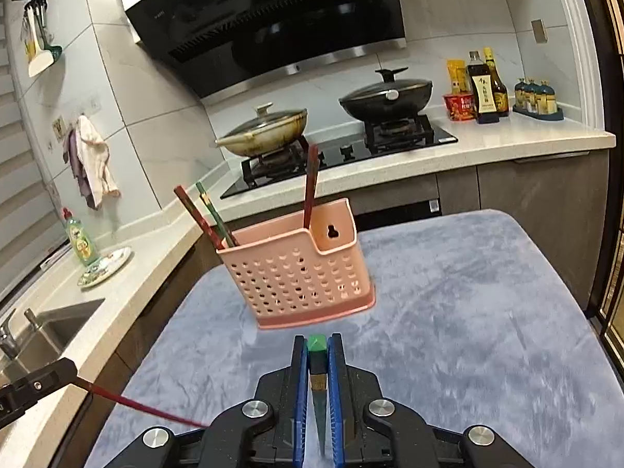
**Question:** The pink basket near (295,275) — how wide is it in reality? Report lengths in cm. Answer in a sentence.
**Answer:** The pink basket near (295,275) is approximately 18.0 cm in width.

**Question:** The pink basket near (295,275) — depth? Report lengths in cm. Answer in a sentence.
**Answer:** In camera coordinates, the pink basket near (295,275) has a depth of 42.6 cm.

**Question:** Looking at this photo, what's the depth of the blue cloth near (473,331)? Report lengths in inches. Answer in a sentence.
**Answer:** The distance between the lens and the blue cloth near (473,331) is 13.8 in.

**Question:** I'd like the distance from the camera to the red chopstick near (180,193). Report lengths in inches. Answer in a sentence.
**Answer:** The red chopstick near (180,193) appears at a camera distance of 15.2 in.

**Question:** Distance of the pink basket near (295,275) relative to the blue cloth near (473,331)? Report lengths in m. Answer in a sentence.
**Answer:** The segment joining the blue cloth near (473,331) and the pink basket near (295,275) has a length of 0.240 m.

